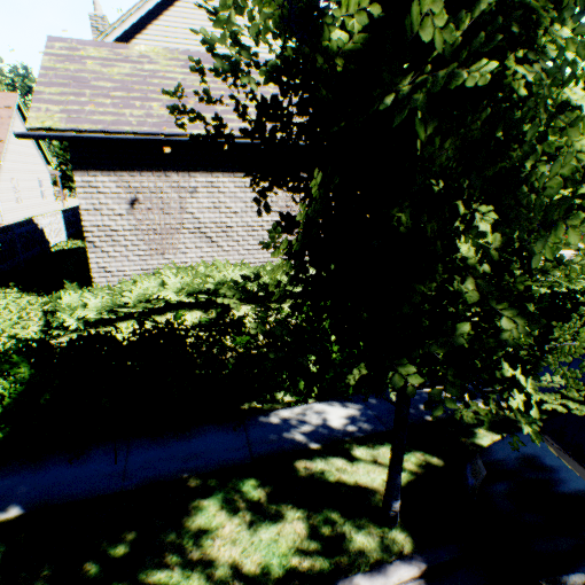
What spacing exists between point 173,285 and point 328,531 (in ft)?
19.6

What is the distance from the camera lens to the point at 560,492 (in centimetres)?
350

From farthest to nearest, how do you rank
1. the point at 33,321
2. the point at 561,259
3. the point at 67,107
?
the point at 33,321 > the point at 67,107 > the point at 561,259

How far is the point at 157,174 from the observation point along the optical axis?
8.43 m

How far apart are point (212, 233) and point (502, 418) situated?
23.9 ft

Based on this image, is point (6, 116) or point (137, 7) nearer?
point (137, 7)

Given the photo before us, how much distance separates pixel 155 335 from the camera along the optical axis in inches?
216

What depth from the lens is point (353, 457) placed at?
5.38m

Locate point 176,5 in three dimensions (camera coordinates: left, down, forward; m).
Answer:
(4.22, -10.46, 13.88)

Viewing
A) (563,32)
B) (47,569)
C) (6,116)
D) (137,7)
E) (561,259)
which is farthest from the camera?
(6,116)

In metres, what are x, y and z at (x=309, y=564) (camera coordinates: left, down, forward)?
(-0.18, 2.93, 3.86)

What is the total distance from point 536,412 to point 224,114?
8.61 meters

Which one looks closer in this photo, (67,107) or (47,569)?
(47,569)

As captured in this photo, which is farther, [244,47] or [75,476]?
[75,476]

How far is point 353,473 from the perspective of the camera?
5.08m

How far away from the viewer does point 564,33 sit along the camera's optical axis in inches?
70.6

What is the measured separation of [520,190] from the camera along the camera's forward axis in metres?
2.08

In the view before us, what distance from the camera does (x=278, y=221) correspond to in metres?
2.82

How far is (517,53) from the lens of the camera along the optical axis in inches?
77.1

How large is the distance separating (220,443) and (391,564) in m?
2.97

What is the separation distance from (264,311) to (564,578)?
3.56 metres

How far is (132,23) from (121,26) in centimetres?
41

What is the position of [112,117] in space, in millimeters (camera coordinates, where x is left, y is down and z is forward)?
(3764, -3667, 7997)
